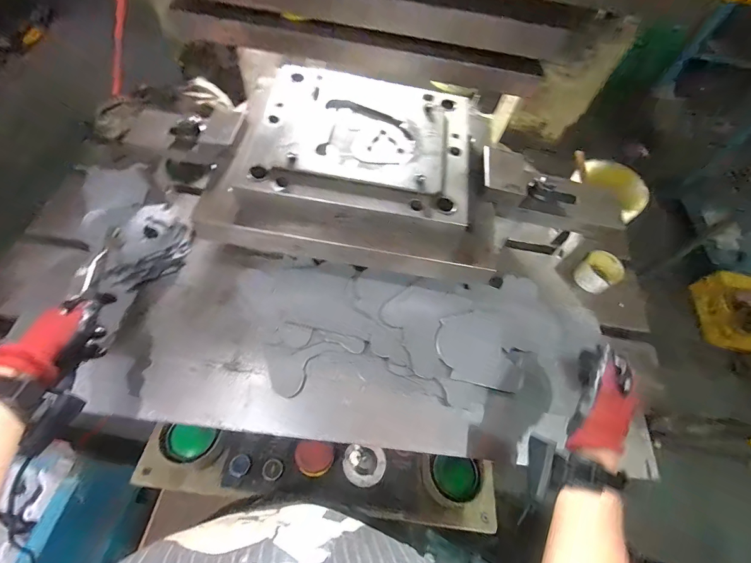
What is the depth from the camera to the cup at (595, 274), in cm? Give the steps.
Edge pixels: (614, 255), (583, 290)
Actual size across the line of sight ~ 8.8 cm
Apparent size = sqrt((614 - 583)**2 + (290 - 255)**2) = 47 px
Focal length ~ 350 px
Depth = focal length * actual size / apparent size = 350 * 8.8 / 47 = 65.5 cm
